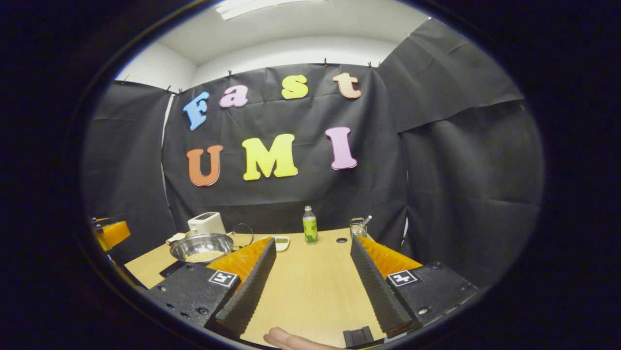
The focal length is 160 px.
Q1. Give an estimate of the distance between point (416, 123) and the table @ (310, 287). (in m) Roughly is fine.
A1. Close to 1.05 meters.

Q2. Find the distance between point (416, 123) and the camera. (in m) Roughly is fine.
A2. Roughly 0.72 meters from the viewpoint.

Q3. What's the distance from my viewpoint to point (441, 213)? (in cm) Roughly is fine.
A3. I'd say 60 centimeters.

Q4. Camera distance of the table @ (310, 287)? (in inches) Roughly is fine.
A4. It's roughly 15 inches from the lens.

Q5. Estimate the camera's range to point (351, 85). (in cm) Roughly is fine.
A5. Roughly 97 centimeters.

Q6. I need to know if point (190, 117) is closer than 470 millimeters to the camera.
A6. no

